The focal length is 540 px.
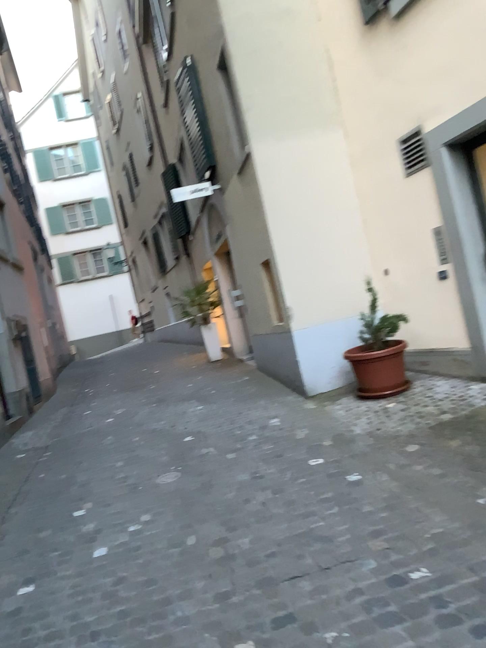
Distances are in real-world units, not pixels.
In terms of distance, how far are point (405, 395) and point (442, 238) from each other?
1.42 metres

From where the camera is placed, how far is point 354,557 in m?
2.48

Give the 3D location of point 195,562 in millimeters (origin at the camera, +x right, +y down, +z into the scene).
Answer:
(-237, 1238, 2723)

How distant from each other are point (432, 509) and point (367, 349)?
7.52 feet

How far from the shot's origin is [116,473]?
4371 mm

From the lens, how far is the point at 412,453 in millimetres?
3551

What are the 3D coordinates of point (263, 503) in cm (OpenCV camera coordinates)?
(13, 112, 324)

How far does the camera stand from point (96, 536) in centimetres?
325

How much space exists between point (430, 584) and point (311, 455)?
1727mm

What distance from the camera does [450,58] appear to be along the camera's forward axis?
434cm

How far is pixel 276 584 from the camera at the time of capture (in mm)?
2398

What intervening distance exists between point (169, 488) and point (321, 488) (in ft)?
3.70

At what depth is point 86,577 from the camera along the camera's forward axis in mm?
2783

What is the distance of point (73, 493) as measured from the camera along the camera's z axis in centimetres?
409

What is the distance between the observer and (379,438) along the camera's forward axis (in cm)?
396

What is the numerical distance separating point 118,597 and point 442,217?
3.77 m

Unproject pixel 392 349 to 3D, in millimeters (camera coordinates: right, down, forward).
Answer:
(1366, 294, 4887)
